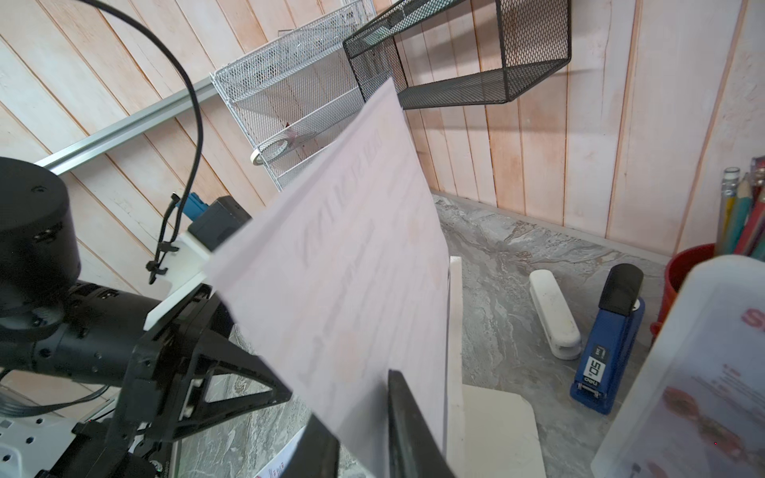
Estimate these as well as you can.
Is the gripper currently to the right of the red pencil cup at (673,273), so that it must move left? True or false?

False

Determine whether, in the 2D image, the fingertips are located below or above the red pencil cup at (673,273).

In the 2D image, the fingertips are below the red pencil cup at (673,273).

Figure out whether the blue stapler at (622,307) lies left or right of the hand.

From what I can see, right.

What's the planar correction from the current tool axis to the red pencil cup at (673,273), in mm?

It's 273 mm right and 47 mm down in the gripper's frame.

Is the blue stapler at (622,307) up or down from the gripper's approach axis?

For pointing at the blue stapler at (622,307), the required vertical shift in the gripper's frame is down.

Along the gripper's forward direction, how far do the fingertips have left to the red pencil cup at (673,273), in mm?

139 mm from the fingertips.

